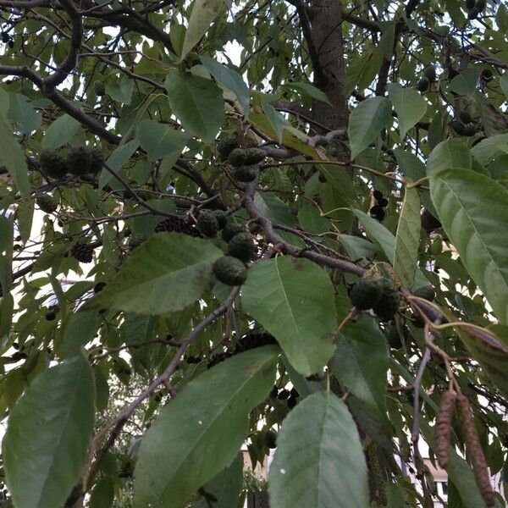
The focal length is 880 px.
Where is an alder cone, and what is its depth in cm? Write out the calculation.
Pixel: (444, 427)
Edges: (441, 466), (448, 391)
Apparent size = sqrt((448 - 441)^2 + (466 - 391)^2) = 75 px
Real size ≈ 3.6 cm
Distance = focal length * real size / apparent size = 880 * 3.6 / 75 = 42.2 cm
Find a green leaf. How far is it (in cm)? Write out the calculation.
Pixel: (162, 275)
Edges: (87, 306), (219, 250)
Apparent size = sqrt((219 - 87)^2 + (306 - 250)^2) = 143 px
Real size ≈ 7.8 cm
Distance = focal length * real size / apparent size = 880 * 7.8 / 143 = 48.0 cm
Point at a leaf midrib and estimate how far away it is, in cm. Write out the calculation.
Pixel: (61, 434)
Edges: (39, 505), (83, 361)
Apparent size = sqrt((83 - 39)^2 + (505 - 361)^2) = 151 px
Real size ≈ 7.4 cm
Distance = focal length * real size / apparent size = 880 * 7.4 / 151 = 43.1 cm
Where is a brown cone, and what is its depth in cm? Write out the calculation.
Pixel: (476, 450)
Edges: (461, 394), (490, 505)
Apparent size = sqrt((490 - 461)^2 + (505 - 394)^2) = 115 px
Real size ≈ 5.4 cm
Distance = focal length * real size / apparent size = 880 * 5.4 / 115 = 41.3 cm
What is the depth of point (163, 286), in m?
0.483
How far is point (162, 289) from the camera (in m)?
0.482
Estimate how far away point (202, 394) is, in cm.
46.1
